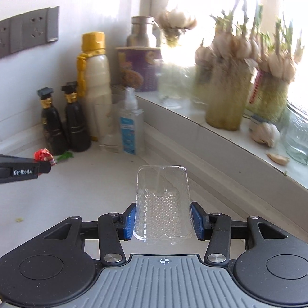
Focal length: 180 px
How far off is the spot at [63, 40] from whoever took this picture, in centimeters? 30.2 cm
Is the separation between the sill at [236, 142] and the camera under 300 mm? yep
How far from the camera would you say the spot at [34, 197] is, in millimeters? 266 mm
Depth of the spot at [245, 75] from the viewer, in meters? 0.194 m
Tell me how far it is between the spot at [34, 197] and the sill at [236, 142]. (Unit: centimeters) 34.7 cm
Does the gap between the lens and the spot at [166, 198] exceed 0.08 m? yep
